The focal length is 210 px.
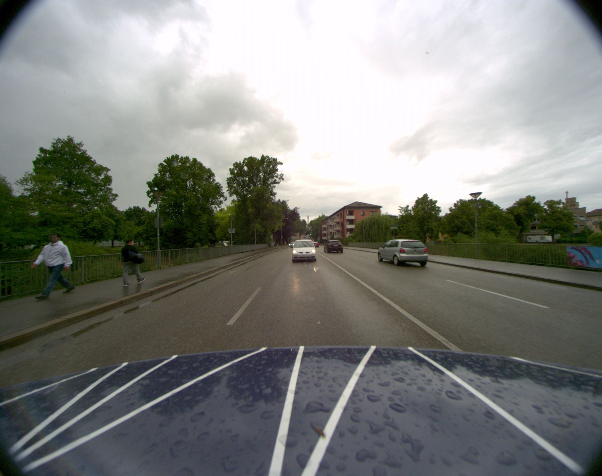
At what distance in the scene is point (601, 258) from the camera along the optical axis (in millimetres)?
7979

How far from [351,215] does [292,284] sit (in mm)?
58433

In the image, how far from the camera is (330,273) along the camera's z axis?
9.89 metres

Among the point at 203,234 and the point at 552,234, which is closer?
the point at 203,234

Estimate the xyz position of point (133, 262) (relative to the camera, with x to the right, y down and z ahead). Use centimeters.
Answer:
(-560, 73, 702)

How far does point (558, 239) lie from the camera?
6682 centimetres

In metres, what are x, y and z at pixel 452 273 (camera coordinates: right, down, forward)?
(6.75, 1.50, 9.49)

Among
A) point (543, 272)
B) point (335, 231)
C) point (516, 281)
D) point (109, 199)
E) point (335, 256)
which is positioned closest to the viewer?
point (516, 281)

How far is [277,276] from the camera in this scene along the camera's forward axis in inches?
370

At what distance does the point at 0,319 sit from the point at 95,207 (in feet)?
229

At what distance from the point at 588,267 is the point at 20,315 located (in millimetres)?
18094

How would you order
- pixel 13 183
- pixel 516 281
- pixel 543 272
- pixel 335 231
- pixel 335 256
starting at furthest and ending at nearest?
1. pixel 335 231
2. pixel 13 183
3. pixel 335 256
4. pixel 543 272
5. pixel 516 281

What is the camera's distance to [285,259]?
59.1 feet

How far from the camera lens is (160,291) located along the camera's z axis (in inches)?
277

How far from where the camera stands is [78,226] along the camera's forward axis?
43000mm

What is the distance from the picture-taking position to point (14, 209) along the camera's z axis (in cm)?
3597

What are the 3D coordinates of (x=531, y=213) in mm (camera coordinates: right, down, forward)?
(61693, -7073, 56752)

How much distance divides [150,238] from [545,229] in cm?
10135

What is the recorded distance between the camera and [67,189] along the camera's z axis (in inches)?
1995

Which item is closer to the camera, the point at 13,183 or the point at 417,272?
the point at 417,272

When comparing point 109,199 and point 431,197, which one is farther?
point 109,199

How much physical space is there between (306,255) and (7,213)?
2240 inches

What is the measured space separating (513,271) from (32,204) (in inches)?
2765
